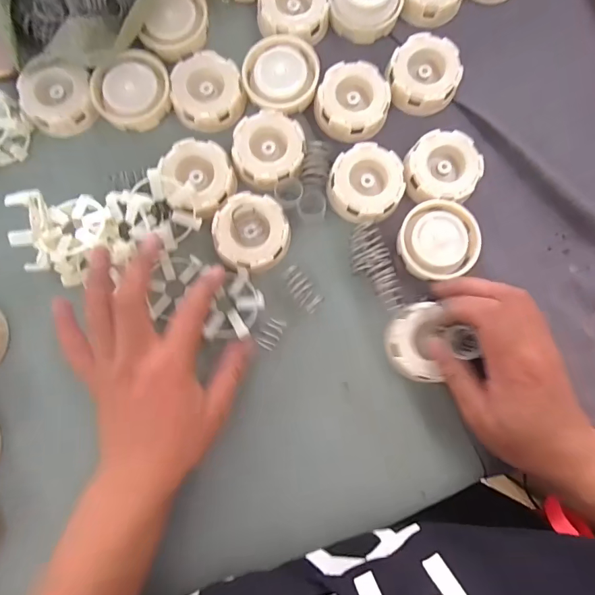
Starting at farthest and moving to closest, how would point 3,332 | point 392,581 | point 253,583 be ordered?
point 3,332 → point 253,583 → point 392,581

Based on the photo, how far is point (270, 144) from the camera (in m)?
0.327

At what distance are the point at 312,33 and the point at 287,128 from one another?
0.090 metres

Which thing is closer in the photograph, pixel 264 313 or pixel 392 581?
pixel 392 581

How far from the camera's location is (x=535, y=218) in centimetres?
33.7

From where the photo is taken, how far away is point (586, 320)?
0.330 m

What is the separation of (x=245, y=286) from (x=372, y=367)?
0.415 feet

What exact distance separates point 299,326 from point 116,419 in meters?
0.150

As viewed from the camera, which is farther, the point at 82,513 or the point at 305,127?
the point at 305,127

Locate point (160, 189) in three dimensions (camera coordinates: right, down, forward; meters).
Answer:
(-0.106, -0.083, 0.304)

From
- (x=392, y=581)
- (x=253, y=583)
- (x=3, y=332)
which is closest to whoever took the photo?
(x=392, y=581)

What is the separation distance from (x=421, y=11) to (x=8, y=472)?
0.510 m

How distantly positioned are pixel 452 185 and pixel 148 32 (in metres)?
0.283

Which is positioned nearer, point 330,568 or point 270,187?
point 330,568

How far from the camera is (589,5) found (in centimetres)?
35.7

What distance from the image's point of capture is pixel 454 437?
0.320 meters

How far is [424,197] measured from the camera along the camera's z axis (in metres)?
0.328

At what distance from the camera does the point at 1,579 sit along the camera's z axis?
29.6 centimetres

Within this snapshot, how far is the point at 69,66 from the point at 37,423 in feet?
0.949

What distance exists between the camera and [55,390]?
334 mm

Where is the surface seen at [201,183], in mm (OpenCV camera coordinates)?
(-80, -95, 325)

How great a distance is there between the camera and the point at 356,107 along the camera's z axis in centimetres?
33.4

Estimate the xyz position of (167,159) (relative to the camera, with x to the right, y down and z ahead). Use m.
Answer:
(-0.105, -0.111, 0.315)
